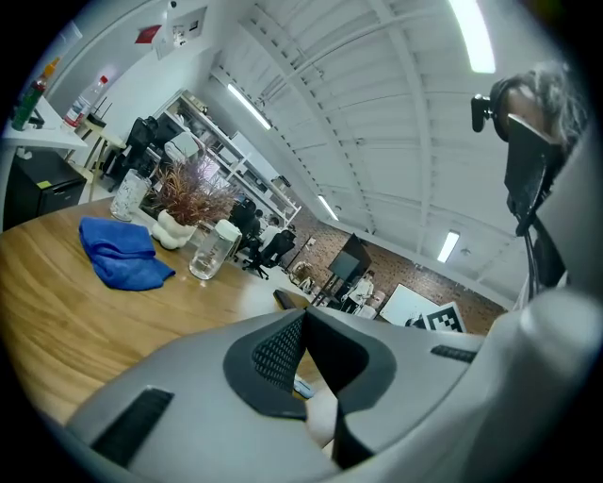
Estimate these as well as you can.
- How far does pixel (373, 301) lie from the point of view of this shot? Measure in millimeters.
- roughly 2942 mm
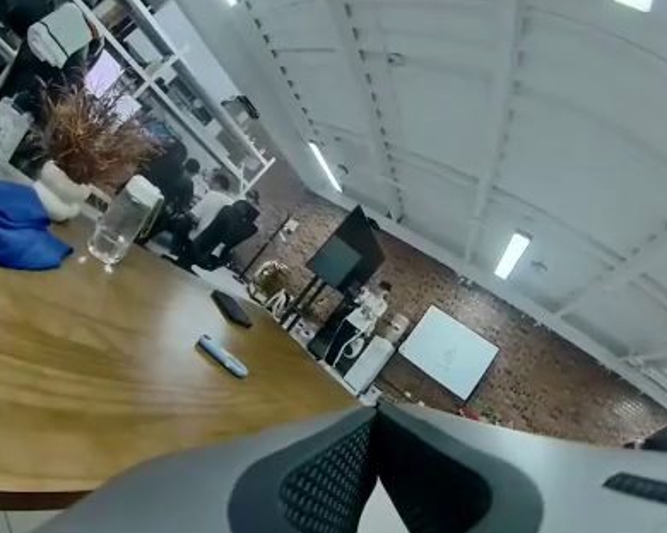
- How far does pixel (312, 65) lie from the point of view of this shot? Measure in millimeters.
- roughly 2635 mm
